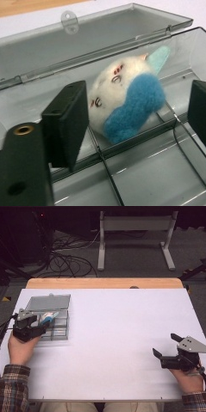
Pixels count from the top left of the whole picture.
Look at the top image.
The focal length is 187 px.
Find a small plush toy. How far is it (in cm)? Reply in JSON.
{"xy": [129, 99], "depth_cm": 12.2}
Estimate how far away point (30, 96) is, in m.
0.14
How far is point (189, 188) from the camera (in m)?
0.13
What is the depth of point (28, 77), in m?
0.13
